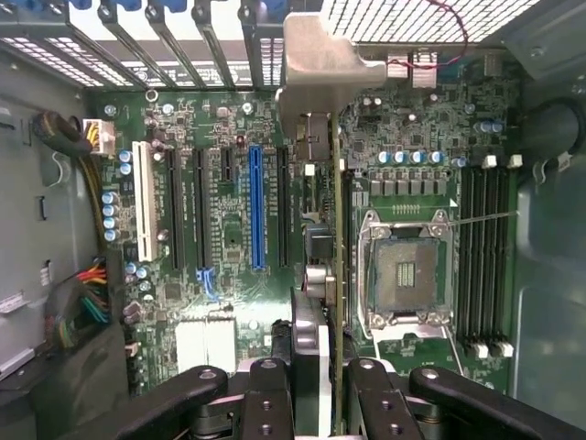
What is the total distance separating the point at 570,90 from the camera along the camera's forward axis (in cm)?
22.9

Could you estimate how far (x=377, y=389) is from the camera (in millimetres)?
91

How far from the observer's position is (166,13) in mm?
157

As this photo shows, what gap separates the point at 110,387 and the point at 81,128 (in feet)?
0.586

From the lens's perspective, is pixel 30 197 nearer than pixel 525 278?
Yes

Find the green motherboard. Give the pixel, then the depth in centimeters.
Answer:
(229, 275), 27.9 centimeters

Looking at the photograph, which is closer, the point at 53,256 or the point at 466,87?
the point at 53,256

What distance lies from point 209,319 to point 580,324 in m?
0.256

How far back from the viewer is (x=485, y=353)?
0.907 feet

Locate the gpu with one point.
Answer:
(316, 247)

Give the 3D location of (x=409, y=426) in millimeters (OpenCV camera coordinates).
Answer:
(24, 42, 74)

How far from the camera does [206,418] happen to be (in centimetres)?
9.1

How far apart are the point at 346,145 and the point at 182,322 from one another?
0.608 ft

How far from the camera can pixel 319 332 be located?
117 millimetres

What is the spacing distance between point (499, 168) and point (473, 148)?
0.025m

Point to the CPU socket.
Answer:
[406,266]

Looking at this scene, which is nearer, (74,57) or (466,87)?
(74,57)

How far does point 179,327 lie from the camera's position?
277 millimetres

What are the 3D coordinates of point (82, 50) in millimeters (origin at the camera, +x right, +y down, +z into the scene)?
(-109, -90, 186)

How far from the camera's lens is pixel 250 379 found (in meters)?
0.097
